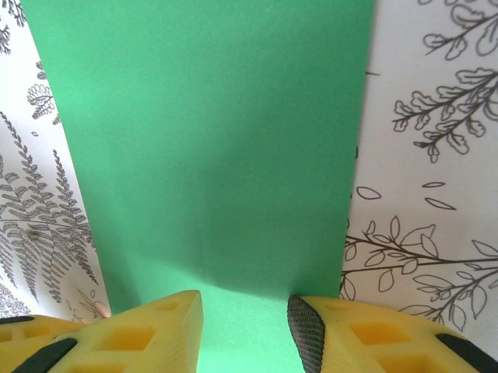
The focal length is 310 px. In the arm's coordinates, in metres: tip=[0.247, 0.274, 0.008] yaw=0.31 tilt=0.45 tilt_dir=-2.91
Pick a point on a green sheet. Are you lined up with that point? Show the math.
Green sheet: at (210, 113)
Spot straight below the gripper: (257, 297)
Error right in the image ≈ -0.011 m
Error up in the image ≈ 0.056 m
Image right, in the arm's axes = (cos(yaw), sin(yaw)) = (cos(0.31), sin(0.31)) = (0.952, 0.305)
Image up, in the arm's axes = (-sin(yaw), cos(yaw)) = (-0.305, 0.952)
Move = error right × image right + error up × image up = -0.011 × (0.952, 0.305) + 0.056 × (-0.305, 0.952) = (-0.028, 0.050) m
Target = tip + move = (0.247, 0.274) + (-0.028, 0.050) = (0.219, 0.324) m
Distance to move = √((-0.028)² + 0.050²) = 0.057 m
Lined up (within 0.02 m)? 0.057 ≥ 0.02, so no
